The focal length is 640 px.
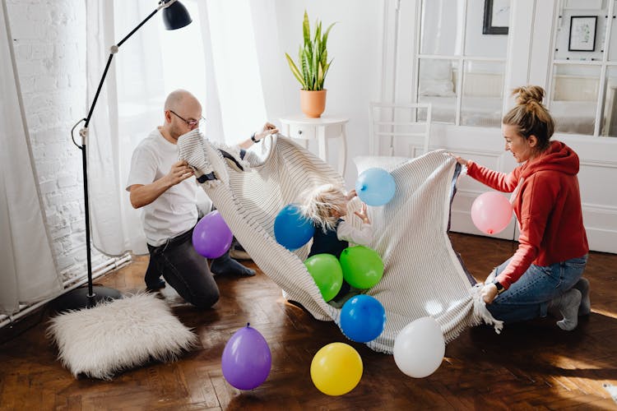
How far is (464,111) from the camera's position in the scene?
416 centimetres

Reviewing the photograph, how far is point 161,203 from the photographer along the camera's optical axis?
10.2ft

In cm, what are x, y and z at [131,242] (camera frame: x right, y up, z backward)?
(-98, -20, -352)

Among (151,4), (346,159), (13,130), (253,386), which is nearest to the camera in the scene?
(253,386)

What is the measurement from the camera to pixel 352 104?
180 inches

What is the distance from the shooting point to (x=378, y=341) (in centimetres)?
265

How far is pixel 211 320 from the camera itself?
2988mm

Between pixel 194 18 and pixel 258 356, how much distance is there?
232 cm

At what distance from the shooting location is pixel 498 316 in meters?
2.88

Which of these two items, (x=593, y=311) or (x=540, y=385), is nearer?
(x=540, y=385)

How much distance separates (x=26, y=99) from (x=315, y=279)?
63.2 inches

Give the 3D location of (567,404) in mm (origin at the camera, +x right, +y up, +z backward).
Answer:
(946, -729, -2334)

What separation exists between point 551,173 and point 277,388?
1388 millimetres

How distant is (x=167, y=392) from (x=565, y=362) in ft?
5.27

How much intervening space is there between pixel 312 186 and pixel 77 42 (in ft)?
4.72

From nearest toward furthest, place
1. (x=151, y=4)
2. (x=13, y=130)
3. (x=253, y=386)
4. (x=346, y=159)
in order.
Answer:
(x=253, y=386)
(x=13, y=130)
(x=151, y=4)
(x=346, y=159)

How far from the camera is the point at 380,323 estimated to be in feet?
8.20

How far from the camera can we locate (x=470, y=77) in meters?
4.09

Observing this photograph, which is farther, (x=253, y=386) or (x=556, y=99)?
(x=556, y=99)

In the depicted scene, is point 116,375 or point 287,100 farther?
point 287,100

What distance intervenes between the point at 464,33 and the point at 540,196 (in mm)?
1809

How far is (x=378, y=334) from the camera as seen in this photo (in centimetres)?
255

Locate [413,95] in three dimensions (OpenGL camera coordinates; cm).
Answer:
(71, 74, -430)
